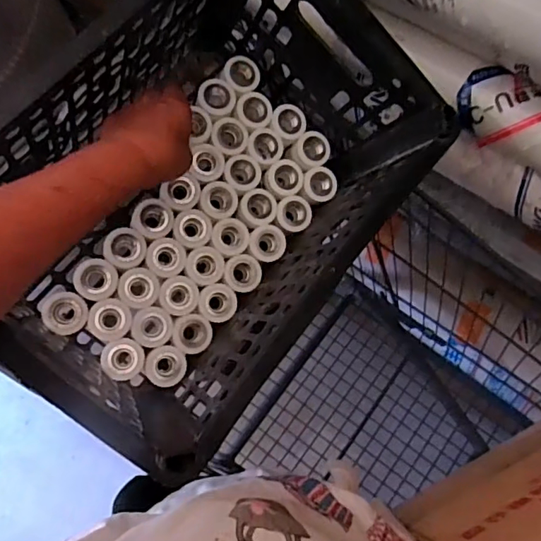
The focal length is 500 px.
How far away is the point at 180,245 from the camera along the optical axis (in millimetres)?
512

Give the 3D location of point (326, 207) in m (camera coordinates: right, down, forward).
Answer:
(0.064, -0.071, 0.563)

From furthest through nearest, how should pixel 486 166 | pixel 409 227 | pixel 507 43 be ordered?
pixel 409 227 > pixel 486 166 > pixel 507 43

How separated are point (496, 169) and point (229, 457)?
64.0 centimetres

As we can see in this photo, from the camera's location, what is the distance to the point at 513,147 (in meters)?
0.534

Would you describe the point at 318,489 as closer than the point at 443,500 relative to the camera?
Yes

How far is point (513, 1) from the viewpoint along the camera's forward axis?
1.433ft

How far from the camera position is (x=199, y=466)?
34.1cm

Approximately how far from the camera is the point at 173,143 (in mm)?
388

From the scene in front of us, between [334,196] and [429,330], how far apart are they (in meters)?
0.423

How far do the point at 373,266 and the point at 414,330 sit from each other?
0.509 ft

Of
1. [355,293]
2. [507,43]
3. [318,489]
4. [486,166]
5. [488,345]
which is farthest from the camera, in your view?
[355,293]

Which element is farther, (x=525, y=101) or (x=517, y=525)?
(x=525, y=101)

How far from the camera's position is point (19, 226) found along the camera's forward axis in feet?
0.912

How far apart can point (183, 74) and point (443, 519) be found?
0.522 metres

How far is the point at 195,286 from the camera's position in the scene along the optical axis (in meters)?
0.514

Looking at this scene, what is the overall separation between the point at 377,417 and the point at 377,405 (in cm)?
2.0

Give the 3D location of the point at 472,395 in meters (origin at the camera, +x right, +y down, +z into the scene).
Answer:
(0.360, 0.223, 0.882)

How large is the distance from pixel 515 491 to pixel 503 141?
35.1cm

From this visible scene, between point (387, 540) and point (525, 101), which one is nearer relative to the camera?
point (387, 540)

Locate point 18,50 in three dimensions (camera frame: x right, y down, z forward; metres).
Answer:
(-0.340, -0.296, 0.668)

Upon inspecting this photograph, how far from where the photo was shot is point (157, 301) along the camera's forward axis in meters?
0.503

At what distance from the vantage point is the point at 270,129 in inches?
21.79
